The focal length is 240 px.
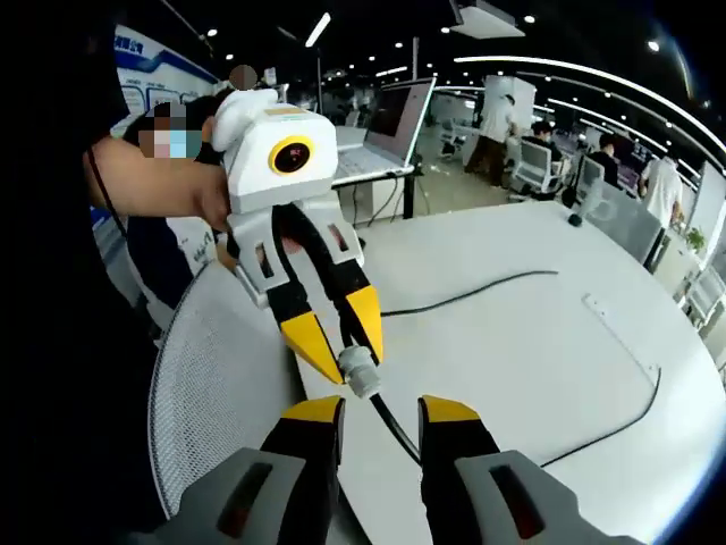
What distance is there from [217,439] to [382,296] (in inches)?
13.27

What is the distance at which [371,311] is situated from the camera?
154mm

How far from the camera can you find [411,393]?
0.29 m

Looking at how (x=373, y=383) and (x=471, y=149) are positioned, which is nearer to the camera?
(x=373, y=383)

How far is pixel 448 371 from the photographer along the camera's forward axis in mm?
306

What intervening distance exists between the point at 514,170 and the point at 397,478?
122.03 inches

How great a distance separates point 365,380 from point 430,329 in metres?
0.26

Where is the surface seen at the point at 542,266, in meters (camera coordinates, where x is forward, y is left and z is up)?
(0.478, -0.414, 0.038)

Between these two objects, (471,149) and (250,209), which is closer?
(250,209)

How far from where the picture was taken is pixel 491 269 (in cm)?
47.0

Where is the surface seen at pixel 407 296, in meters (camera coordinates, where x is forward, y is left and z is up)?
(0.420, -0.063, -0.027)

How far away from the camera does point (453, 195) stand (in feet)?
8.49

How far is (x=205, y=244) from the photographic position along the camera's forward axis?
2.122 feet

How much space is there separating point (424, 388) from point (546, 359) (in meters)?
0.21

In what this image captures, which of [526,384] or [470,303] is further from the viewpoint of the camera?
[470,303]

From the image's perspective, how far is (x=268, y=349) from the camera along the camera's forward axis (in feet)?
1.04

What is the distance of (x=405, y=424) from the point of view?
255 mm
